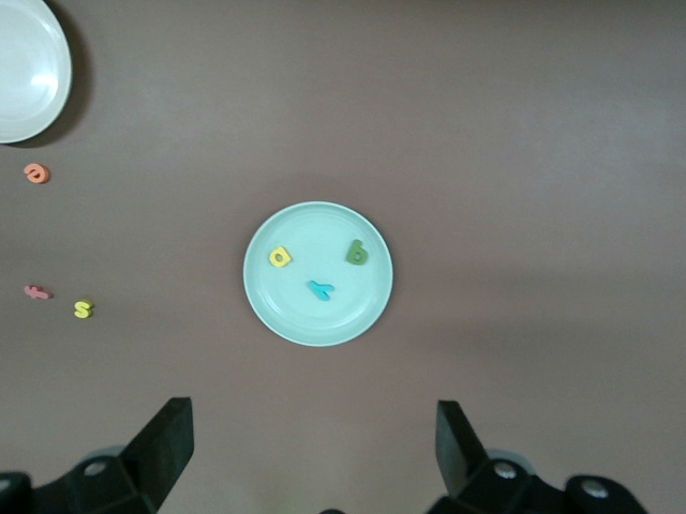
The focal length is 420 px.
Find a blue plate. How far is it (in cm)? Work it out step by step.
Pixel: (317, 267)
Edge pixels: (243, 274), (391, 274)
Size in pixels = 391 - 243 = 148 px
Real size ≈ 19.7 cm
Depth = focal length * real size / size in pixels = 420 * 19.7 / 148 = 55.9 cm
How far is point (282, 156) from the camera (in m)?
0.547
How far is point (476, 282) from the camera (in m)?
0.575
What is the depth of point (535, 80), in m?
0.523
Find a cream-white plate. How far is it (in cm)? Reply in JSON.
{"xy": [34, 48], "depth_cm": 51.9}
